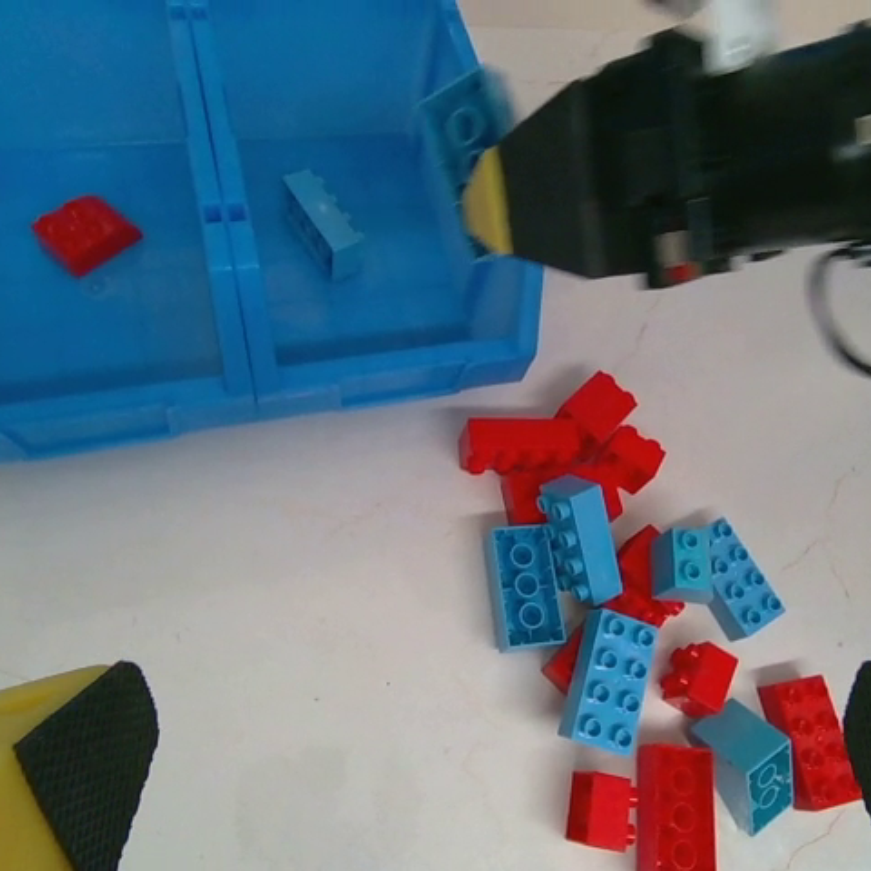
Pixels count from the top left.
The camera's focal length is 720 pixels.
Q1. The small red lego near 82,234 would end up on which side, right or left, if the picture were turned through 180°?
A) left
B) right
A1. B) right

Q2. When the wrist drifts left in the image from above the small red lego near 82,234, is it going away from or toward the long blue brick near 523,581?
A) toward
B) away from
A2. B) away from

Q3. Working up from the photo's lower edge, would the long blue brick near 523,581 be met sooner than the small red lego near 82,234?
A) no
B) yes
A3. B) yes

